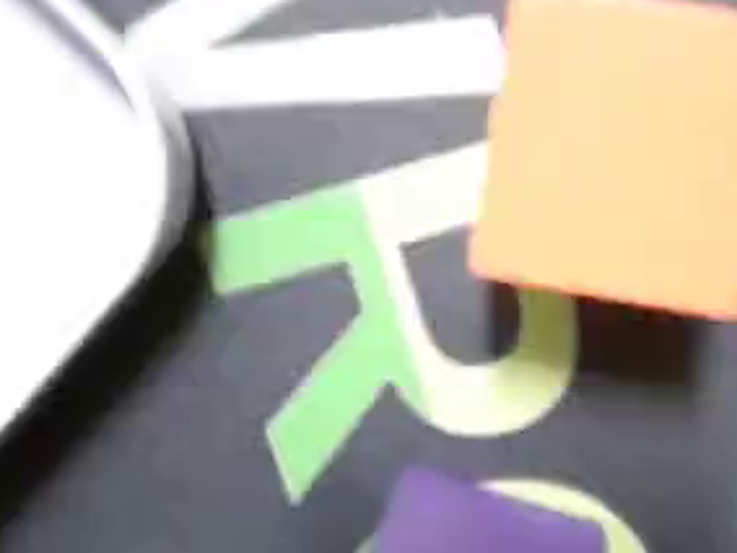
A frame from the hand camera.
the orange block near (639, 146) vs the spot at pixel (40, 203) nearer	the orange block near (639, 146)
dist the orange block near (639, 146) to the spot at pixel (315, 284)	5 centimeters
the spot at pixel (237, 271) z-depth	11 centimeters
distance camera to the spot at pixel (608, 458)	11 centimeters
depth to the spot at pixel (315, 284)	11 centimeters
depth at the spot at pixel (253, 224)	11 centimeters
